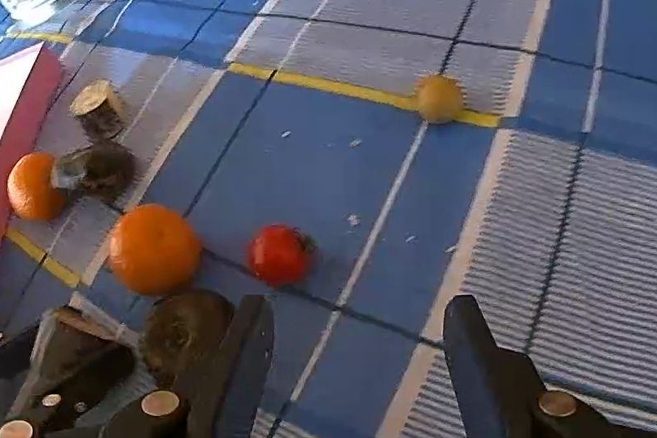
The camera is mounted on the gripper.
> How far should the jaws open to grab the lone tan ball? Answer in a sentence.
From the image, the width of the lone tan ball is estimated at 2.3 cm.
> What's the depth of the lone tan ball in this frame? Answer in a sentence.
From the viewpoint of this photo, the lone tan ball is 22.9 cm away.
